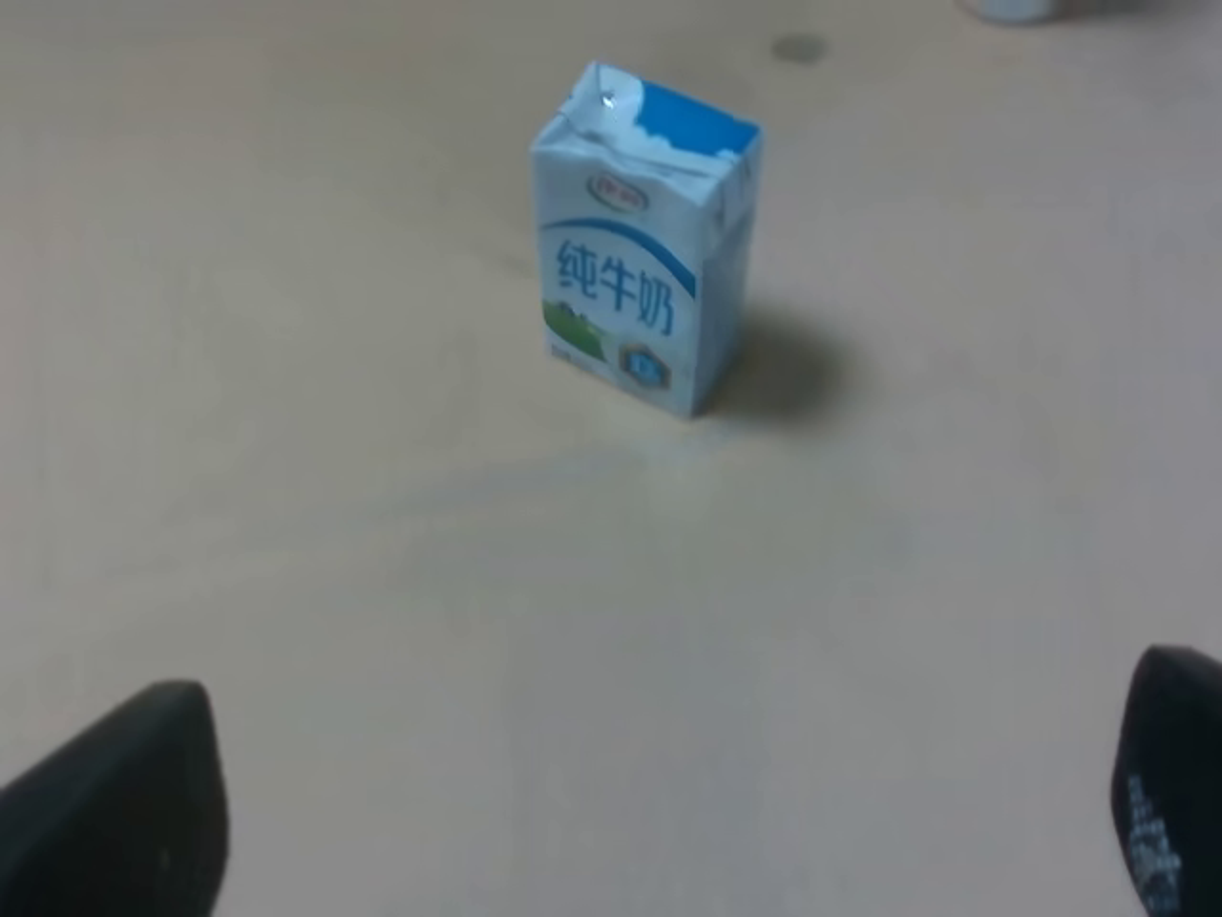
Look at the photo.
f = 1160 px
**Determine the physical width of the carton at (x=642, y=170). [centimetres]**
7.0cm

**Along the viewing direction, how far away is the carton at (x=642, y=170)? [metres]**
0.343m

